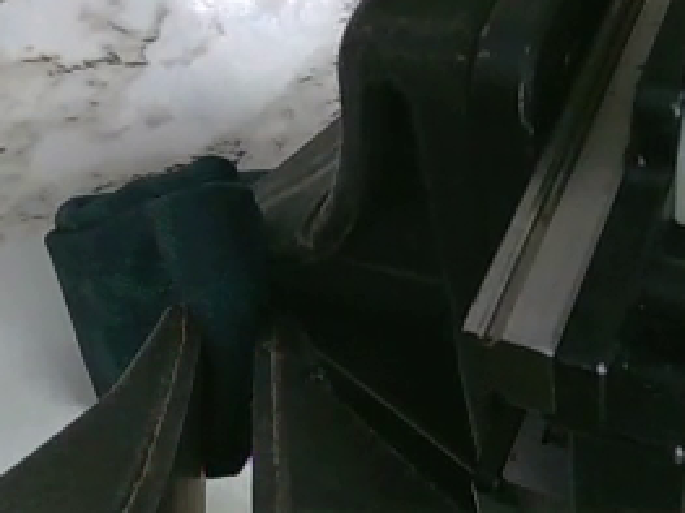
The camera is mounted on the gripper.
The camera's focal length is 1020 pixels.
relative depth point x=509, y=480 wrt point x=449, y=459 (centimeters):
-4.2
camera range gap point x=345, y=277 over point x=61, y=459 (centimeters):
4.9
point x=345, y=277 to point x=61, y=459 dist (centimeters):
5.8
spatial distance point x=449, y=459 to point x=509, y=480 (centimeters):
4.2
